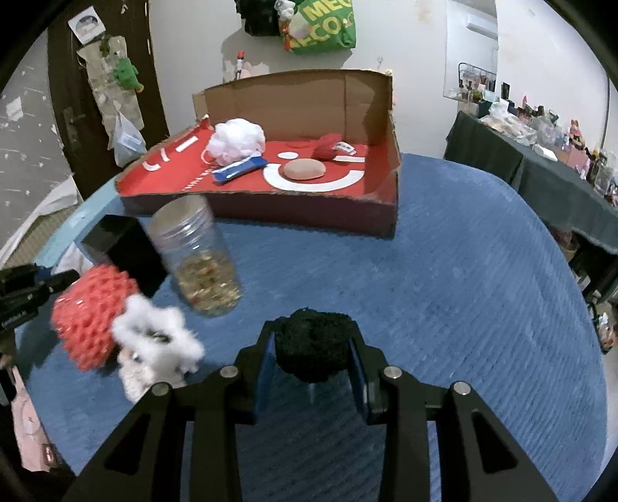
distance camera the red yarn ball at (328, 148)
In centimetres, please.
30.8 cm
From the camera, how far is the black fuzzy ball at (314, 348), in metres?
0.096 m
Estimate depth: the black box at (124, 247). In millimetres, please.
137 mm
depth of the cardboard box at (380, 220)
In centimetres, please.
18.6 cm
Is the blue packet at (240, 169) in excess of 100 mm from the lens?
yes
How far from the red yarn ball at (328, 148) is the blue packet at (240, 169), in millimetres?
128 mm
